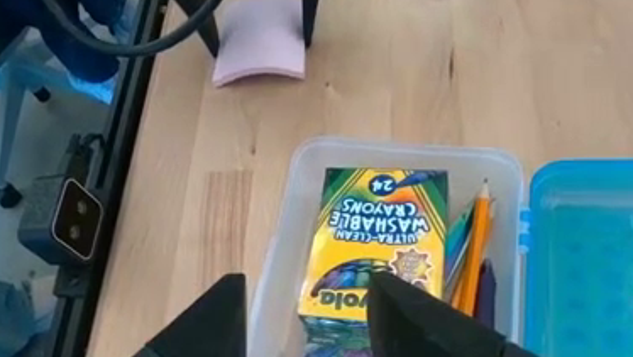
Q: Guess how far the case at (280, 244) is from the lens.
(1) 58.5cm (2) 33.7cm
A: 2
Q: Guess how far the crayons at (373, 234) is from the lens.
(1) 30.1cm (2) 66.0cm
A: 1
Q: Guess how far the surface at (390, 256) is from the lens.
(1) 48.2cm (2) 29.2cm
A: 2
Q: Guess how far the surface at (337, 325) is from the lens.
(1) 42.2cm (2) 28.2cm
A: 2
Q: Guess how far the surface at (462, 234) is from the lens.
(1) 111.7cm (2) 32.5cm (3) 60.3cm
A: 2
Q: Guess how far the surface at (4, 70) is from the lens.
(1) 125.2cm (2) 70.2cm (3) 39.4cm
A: 1
